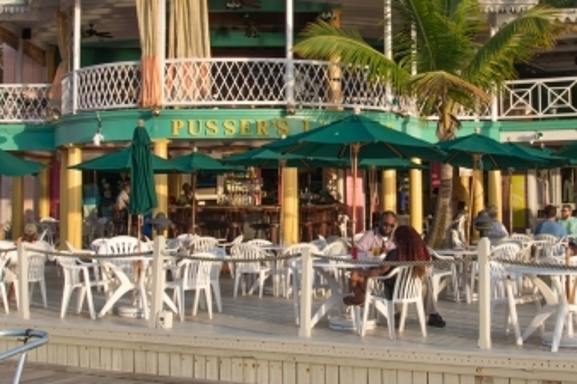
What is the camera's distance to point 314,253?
37.1ft

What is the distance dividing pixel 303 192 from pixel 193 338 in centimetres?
1239

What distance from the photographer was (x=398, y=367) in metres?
9.56

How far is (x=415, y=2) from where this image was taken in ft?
50.2

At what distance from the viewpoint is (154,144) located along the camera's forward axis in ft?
61.3

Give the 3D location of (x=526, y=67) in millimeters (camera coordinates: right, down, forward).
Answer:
(6312, -3293, 28761)

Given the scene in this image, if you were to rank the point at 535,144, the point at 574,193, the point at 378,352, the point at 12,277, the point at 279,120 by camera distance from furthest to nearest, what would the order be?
the point at 574,193, the point at 535,144, the point at 279,120, the point at 12,277, the point at 378,352

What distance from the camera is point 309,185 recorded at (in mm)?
23559

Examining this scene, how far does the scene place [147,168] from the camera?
15084 millimetres

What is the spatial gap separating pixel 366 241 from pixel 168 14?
8666 mm

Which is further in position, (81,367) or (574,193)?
(574,193)

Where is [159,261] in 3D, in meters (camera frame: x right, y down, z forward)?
(-1.26, 0.68, 11.06)

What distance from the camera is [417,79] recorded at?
50.2 feet

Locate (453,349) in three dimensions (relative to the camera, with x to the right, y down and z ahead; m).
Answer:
(1.41, 1.34, 9.48)

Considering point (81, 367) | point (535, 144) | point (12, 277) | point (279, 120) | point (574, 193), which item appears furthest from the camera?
point (574, 193)

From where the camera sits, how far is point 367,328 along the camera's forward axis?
34.9ft

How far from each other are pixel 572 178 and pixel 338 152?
1507cm

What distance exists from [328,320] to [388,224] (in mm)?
1149

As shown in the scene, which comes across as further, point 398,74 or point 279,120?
point 279,120

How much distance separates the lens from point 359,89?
768 inches

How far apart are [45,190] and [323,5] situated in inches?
293

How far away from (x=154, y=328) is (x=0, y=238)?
454 cm
